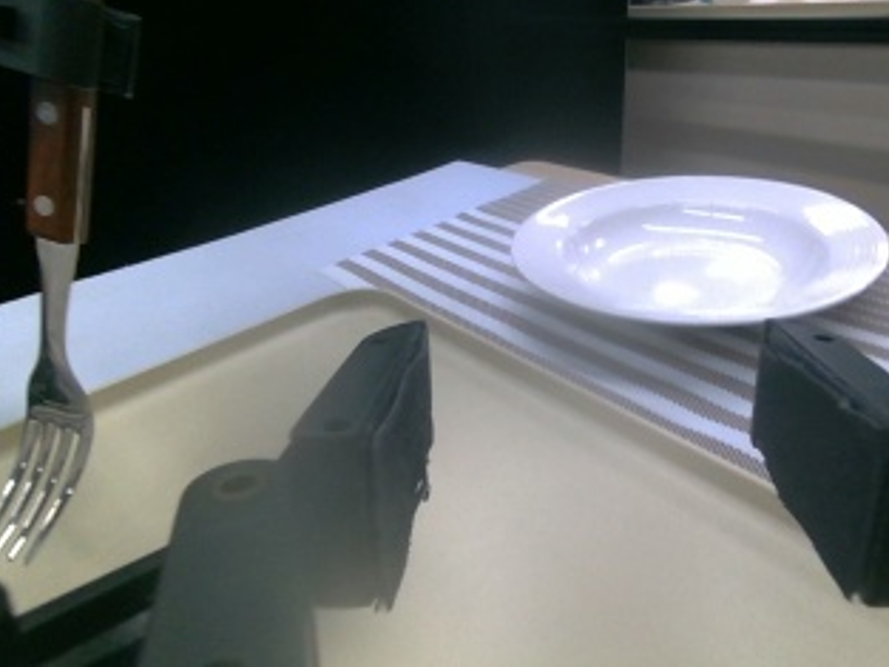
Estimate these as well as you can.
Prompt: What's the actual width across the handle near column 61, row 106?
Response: about 18 millimetres

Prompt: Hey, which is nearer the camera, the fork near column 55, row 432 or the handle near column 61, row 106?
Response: the handle

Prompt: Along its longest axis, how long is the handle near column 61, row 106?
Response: about 44 millimetres

